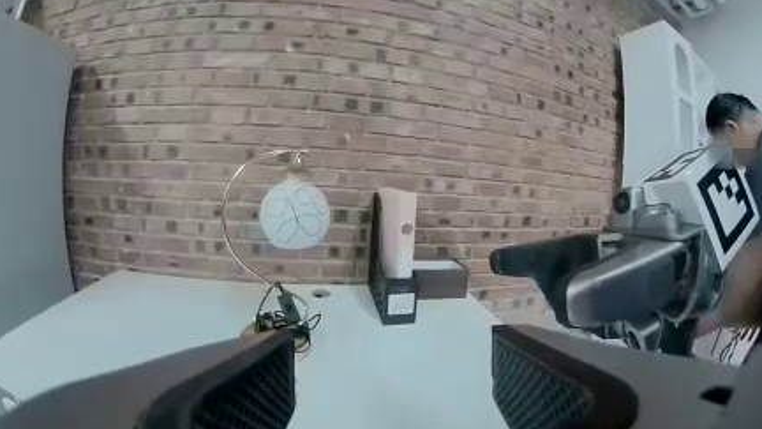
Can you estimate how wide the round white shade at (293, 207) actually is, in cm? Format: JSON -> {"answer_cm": 12.2}
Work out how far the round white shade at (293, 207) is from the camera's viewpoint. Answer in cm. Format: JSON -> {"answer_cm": 43.5}
